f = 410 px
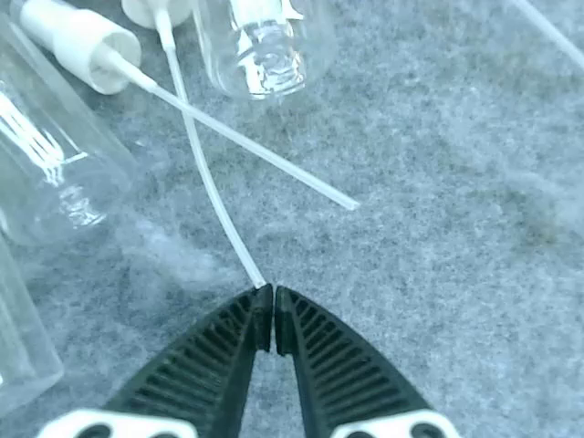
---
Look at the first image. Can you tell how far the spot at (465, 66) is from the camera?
about 5.9 in
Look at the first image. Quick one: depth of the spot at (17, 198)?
about 5.7 in
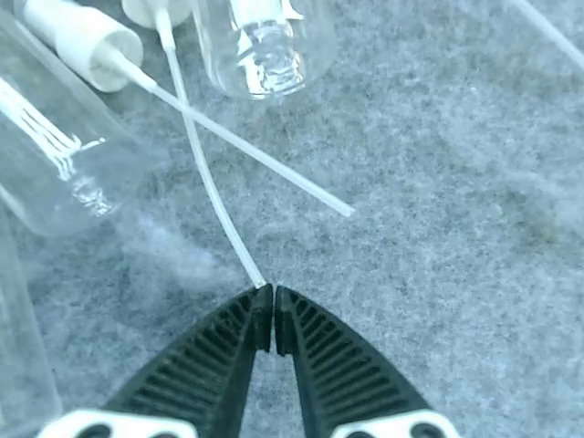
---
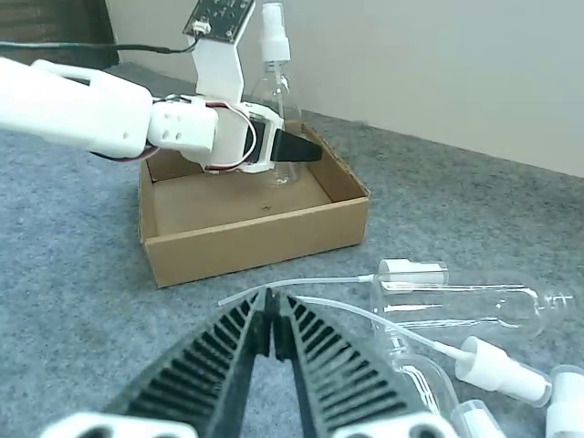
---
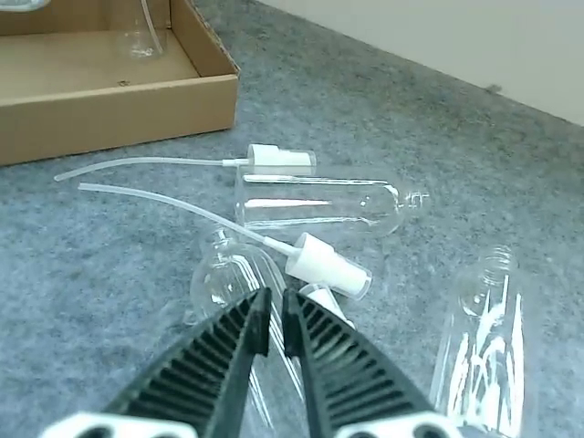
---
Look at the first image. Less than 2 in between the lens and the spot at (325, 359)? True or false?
false
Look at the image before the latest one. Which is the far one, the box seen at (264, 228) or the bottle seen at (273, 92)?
the bottle
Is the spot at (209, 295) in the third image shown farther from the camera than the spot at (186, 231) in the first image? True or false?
true
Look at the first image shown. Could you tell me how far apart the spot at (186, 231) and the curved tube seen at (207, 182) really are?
about 0.7 in
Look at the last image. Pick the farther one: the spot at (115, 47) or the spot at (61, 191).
the spot at (115, 47)
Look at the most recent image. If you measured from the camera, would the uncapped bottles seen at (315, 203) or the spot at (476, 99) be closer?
the uncapped bottles seen at (315, 203)
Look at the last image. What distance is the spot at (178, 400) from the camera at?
about 3.2 in
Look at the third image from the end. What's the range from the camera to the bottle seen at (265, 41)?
about 5.8 in
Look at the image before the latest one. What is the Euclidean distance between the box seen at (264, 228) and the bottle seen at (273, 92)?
about 4.9 in
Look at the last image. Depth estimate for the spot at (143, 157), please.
about 10.2 in
